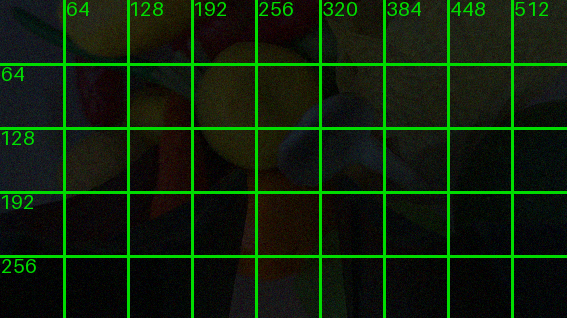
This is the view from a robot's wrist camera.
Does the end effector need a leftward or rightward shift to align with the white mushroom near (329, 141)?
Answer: right
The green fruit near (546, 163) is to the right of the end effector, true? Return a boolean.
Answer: True
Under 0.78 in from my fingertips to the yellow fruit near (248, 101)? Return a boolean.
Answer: False
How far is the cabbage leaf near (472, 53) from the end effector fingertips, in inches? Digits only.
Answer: 3.6
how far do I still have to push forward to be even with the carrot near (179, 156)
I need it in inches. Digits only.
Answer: 1.2
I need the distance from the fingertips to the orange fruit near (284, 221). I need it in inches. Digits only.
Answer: 1.6
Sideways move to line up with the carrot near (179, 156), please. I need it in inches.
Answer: left by 2.6
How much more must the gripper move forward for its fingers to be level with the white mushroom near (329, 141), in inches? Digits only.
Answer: 0.5
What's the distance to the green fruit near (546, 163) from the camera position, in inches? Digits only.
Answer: 4.8
